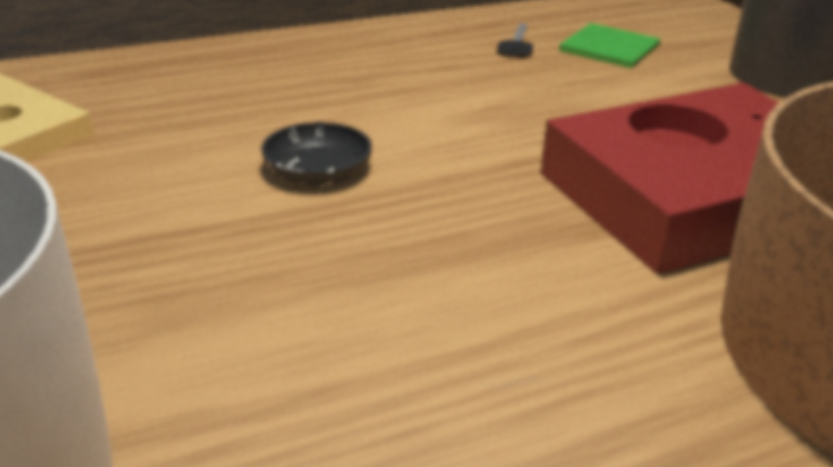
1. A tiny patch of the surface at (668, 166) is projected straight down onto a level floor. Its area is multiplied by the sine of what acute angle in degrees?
90
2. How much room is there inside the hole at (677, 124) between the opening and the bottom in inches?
0.5
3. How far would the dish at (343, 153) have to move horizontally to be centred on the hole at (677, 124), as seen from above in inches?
6.6
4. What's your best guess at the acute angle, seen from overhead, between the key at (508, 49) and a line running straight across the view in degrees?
77
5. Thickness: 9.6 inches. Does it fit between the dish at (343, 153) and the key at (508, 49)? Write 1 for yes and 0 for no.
0
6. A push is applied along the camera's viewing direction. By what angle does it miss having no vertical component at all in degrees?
33
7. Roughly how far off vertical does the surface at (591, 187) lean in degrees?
0
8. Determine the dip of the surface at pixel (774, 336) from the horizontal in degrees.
87
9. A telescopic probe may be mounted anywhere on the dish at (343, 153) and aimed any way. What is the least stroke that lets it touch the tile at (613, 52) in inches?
7.3
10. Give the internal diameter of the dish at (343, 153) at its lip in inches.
1.9
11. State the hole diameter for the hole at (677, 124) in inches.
1.8
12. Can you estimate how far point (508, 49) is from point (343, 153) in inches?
6.7
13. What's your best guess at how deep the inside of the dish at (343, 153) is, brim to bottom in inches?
0.4
